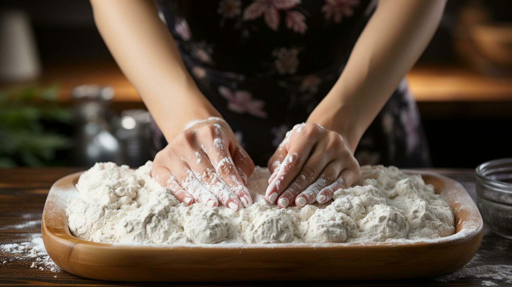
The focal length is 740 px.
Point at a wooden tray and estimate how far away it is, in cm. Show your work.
Location: (265, 253)
Opposite edges: (47, 250), (477, 247)
Apparent size = sqrt((477 - 47)^2 + (250 - 247)^2) = 430 px
Actual size ≈ 42.5 cm
Depth = focal length * actual size / apparent size = 740 * 42.5 / 430 = 73.1 cm
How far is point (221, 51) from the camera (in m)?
1.134
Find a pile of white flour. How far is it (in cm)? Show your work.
Location: (256, 223)
Opposite edges: (66, 211), (453, 217)
Apparent size = sqrt((453 - 66)^2 + (217 - 211)^2) = 387 px
Actual size ≈ 41.4 cm
Depth = focal length * actual size / apparent size = 740 * 41.4 / 387 = 79.2 cm
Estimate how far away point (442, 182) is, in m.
0.924
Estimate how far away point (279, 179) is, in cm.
83.4
